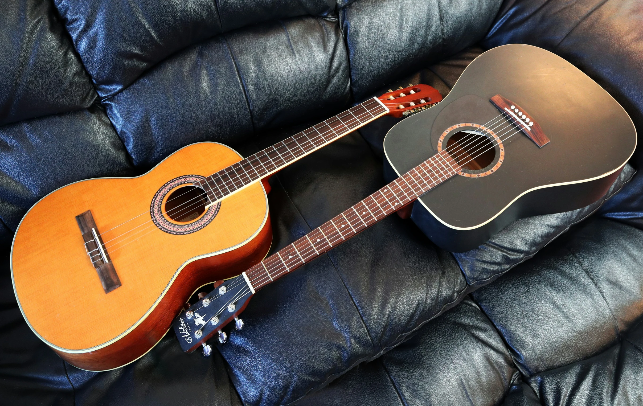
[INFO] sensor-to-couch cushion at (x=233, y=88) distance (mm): 966
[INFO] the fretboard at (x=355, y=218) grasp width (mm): 49
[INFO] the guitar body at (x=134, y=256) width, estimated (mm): 300
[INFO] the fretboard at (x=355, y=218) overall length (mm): 459
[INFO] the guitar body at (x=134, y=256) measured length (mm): 491
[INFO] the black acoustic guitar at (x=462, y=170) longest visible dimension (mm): 997
